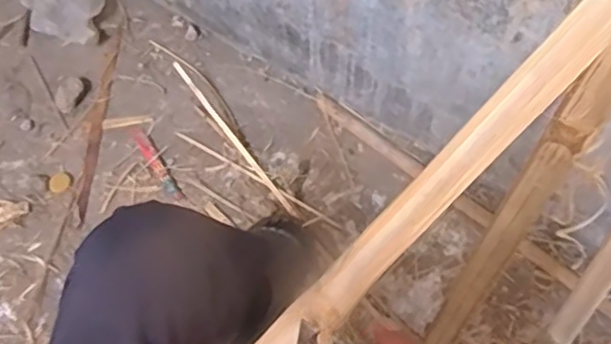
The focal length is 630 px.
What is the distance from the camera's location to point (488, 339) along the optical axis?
962mm

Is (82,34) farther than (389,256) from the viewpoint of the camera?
Yes

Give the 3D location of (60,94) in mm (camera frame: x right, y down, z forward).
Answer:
(-473, -150, 1209)

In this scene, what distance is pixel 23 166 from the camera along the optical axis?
1143 mm

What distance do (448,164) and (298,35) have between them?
882mm

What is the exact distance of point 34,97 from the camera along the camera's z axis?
1210 millimetres

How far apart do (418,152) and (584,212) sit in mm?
289

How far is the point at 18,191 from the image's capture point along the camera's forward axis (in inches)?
44.07

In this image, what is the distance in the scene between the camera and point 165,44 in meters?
1.250

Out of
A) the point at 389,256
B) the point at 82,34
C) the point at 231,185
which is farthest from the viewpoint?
the point at 82,34

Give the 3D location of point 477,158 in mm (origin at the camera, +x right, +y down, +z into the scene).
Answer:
(66, -5, 239)

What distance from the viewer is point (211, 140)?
1150 millimetres

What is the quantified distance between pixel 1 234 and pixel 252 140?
0.460 meters

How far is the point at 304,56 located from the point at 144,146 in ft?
1.093

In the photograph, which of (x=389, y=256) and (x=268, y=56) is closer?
(x=389, y=256)

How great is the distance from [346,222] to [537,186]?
1.810ft

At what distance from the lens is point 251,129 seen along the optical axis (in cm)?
116.2

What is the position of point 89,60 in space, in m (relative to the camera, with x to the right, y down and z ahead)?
(-0.423, -0.219, 1.228)

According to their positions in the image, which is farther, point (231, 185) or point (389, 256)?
point (231, 185)

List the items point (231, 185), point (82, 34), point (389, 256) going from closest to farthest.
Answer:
point (389, 256)
point (231, 185)
point (82, 34)

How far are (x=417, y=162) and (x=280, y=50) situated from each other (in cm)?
32.6

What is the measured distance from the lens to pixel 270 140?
1141mm

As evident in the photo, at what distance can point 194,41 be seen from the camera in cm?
125.7
